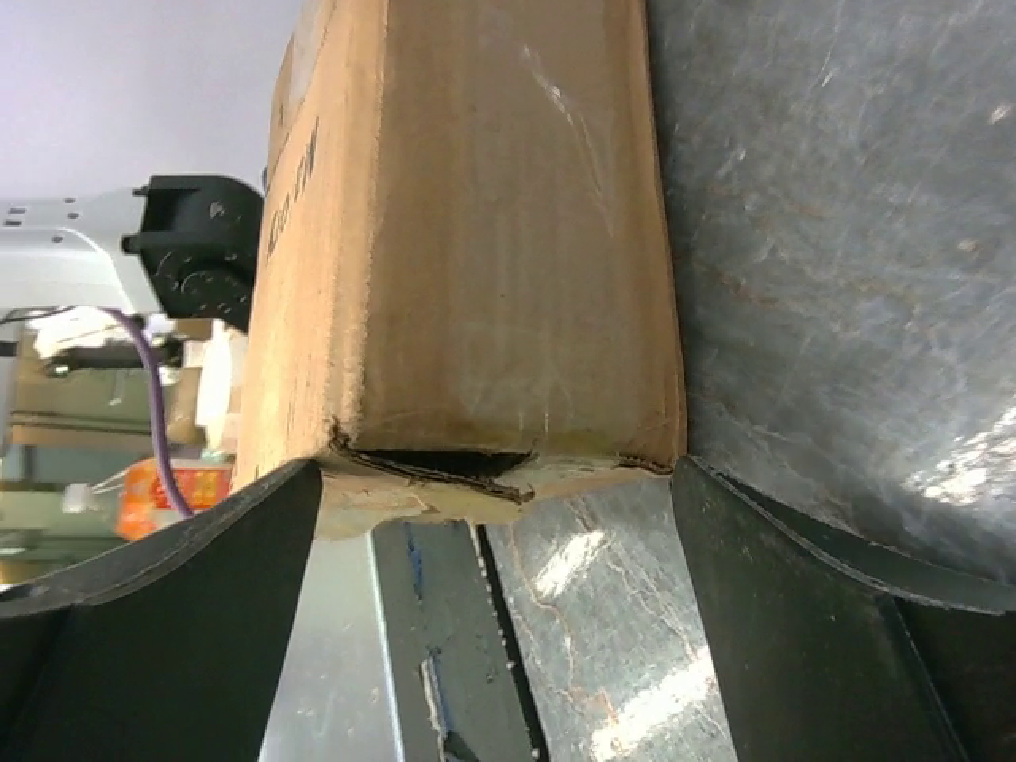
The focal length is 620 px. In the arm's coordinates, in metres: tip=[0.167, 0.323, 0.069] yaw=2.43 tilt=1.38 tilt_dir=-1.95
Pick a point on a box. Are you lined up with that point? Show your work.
Box: pixel (464, 348)
Spot straight below the gripper: (497, 469)
Offset right in the image ~ 0.013 m (measured parallel to the ground, though from here the point appears left of the landing spot)
Offset up in the image ~ 0.023 m
Image right, in the arm's axes = (cos(yaw), sin(yaw)) = (cos(2.43), sin(2.43)) = (-0.757, 0.653)
Image up, in the arm's axes = (-sin(yaw), cos(yaw)) = (-0.653, -0.757)
Move = offset right * image right + offset up * image up = 0.013 * (-0.757, 0.653) + 0.023 * (-0.653, -0.757) = (-0.025, -0.009) m
Goal = tip + move = (0.167, 0.323) + (-0.025, -0.009) = (0.142, 0.314) m
Distance to move = sqrt((-0.025)**2 + (-0.009)**2) = 0.027 m
Lined up (within 0.02 m)? 0.027 >= 0.02, so no
